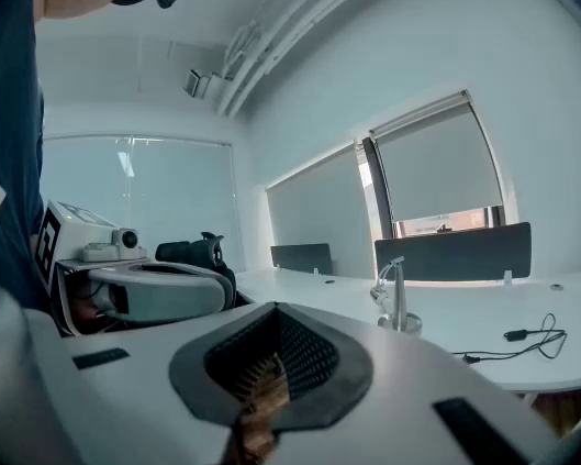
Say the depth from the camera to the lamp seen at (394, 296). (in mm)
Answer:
472 mm
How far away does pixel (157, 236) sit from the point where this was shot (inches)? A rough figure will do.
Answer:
53 in
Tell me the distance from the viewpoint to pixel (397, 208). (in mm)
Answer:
1023 mm
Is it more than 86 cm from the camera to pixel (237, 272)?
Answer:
Yes
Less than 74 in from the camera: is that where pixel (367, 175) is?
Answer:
Yes
